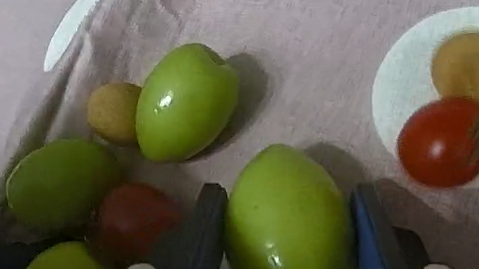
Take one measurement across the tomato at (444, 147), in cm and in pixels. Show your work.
True size: about 2.8 cm
Endpoints: (444, 97), (444, 189)
Size in pixels = 189 - 97 = 92 px
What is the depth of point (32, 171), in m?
0.135
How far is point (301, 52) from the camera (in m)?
0.163
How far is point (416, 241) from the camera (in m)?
0.094
